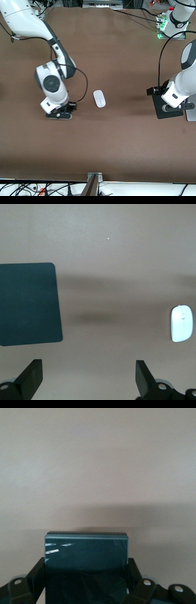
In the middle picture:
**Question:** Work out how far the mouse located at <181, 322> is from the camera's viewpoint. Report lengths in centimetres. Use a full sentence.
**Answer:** The mouse located at <181, 322> sits 42.7 cm from the camera.

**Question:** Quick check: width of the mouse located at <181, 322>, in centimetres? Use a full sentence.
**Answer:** The mouse located at <181, 322> has a width of 6.6 cm.

